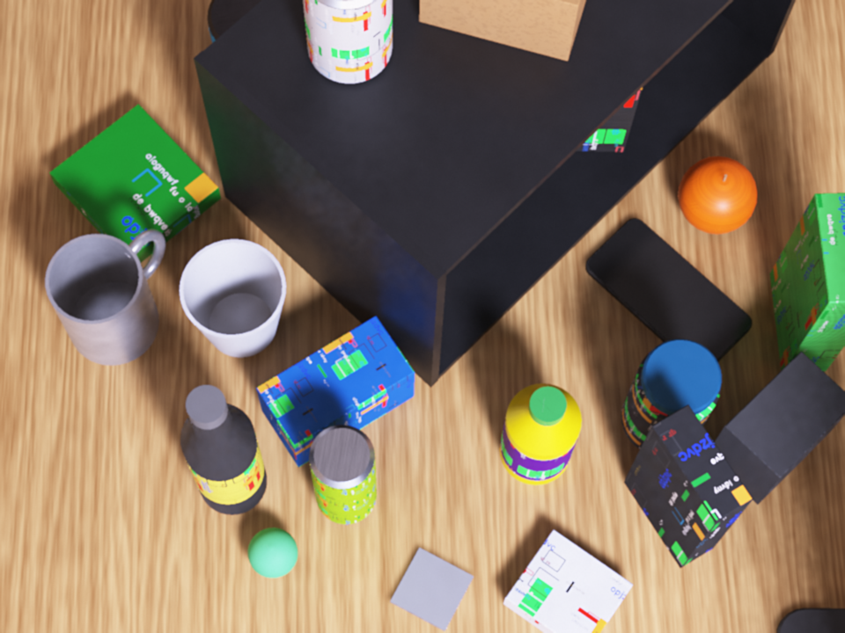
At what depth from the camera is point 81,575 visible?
147.5 cm

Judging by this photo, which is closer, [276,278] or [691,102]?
[276,278]

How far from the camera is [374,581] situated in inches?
58.14

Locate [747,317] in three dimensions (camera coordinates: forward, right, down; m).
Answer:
(1.556, 0.295, 0.001)

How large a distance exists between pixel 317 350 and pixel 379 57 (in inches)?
12.99

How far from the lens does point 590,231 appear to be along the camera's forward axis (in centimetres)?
159.2

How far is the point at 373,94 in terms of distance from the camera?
1339 millimetres

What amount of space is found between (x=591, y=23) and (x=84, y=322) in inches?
19.09

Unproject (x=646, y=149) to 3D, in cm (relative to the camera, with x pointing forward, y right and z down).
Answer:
(161.1, 21.0, -15.7)

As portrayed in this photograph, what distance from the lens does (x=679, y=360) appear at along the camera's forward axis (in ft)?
4.639

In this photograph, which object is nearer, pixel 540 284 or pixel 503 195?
pixel 503 195

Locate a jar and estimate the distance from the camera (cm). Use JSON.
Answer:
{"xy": [671, 387], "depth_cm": 140.6}

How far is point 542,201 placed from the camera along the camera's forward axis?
159.1cm

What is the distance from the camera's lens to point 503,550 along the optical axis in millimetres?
1488

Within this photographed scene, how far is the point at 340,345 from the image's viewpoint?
1476 millimetres

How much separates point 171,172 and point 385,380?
0.967 ft

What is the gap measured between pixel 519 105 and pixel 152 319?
40.1 cm
